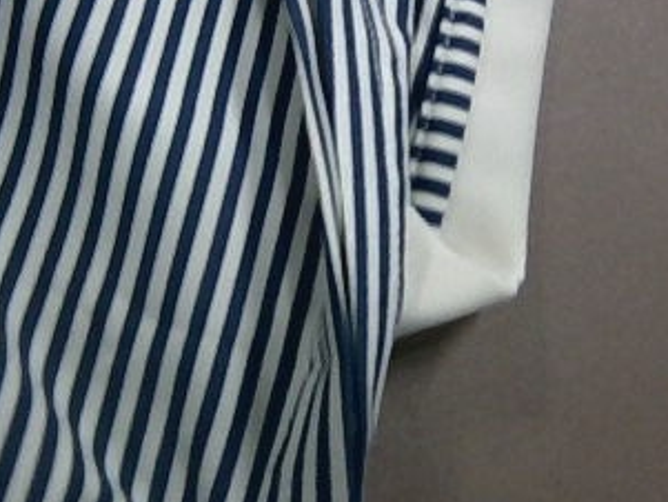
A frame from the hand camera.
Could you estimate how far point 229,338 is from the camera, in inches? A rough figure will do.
8 inches
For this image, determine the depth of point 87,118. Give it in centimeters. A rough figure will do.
20 centimeters
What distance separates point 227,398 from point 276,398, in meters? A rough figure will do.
0.01 meters
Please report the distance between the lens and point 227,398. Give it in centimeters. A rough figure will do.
20 centimeters
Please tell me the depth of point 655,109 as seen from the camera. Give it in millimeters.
254 millimeters
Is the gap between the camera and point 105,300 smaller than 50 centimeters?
yes
